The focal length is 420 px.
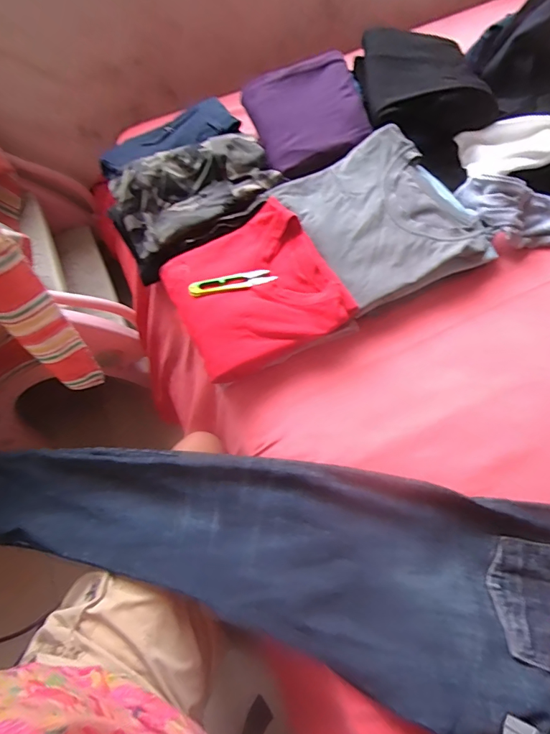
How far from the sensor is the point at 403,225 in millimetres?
624

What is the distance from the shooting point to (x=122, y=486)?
1.933ft

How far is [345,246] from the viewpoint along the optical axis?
611mm

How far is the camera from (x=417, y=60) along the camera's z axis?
73.7 centimetres

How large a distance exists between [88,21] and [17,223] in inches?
16.77

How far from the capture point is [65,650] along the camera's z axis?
0.47 m

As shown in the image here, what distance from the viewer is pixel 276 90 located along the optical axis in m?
0.73

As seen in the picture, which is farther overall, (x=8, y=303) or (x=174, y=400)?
(x=174, y=400)

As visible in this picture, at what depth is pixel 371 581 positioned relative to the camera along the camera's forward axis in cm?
45.6

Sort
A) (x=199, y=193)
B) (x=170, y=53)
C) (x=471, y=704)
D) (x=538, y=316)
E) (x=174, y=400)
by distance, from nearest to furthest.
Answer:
1. (x=471, y=704)
2. (x=538, y=316)
3. (x=199, y=193)
4. (x=174, y=400)
5. (x=170, y=53)

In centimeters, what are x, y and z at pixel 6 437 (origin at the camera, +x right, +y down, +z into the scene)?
(-60.6, 16.0, 94.2)

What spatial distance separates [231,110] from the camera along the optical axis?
0.82 meters

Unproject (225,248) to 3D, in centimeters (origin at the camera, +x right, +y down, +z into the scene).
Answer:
(-7.4, -18.0, 63.1)

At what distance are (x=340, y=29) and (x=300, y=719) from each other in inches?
54.92

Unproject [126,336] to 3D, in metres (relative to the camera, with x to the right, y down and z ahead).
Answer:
(-0.322, -0.066, 0.900)

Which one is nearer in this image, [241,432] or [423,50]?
[241,432]

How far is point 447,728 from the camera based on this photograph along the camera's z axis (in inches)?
14.95

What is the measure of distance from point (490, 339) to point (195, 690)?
60.0cm

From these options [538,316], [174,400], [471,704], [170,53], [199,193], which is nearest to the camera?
[471,704]

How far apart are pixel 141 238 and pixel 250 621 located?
567 millimetres

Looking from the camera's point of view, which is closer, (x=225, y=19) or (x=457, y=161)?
(x=457, y=161)

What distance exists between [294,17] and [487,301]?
856mm

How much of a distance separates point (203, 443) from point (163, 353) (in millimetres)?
218
